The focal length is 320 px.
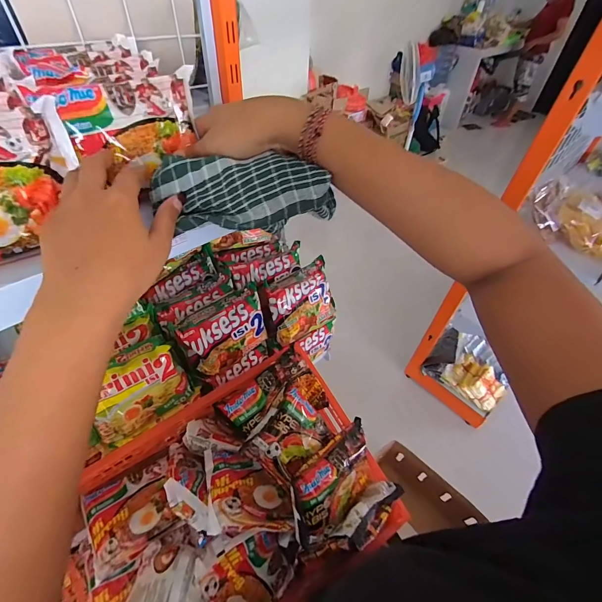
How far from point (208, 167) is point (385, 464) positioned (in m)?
1.32

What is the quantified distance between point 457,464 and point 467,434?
166 millimetres

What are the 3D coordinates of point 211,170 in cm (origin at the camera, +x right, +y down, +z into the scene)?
(-7.6, -11.1, 27.5)

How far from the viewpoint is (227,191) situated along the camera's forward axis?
273 mm

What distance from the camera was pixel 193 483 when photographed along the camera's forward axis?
1.346 feet

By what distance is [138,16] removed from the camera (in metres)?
0.41

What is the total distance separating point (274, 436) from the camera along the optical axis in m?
0.40

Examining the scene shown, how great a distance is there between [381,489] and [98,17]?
684mm

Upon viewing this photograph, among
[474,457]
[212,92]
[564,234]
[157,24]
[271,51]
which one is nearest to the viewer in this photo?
[157,24]

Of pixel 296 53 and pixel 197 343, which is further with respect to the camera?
pixel 296 53

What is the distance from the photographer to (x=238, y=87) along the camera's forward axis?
521mm

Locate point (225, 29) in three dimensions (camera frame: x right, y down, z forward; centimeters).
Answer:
(-10.8, -38.9, 46.4)

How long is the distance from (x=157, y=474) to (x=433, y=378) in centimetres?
128.4

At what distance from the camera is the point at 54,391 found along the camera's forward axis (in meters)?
0.18

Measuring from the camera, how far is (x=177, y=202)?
0.27 meters

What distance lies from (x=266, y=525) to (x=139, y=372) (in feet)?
0.82

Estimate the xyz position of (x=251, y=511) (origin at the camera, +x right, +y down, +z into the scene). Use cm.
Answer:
(-5.8, 24.7, 38.1)

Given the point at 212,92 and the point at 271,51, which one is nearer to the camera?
the point at 212,92

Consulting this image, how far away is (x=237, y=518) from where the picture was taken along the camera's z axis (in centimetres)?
37.3

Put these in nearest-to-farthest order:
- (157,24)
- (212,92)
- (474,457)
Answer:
1. (157,24)
2. (212,92)
3. (474,457)

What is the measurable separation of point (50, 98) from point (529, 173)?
1051 millimetres

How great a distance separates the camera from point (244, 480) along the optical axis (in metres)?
0.41
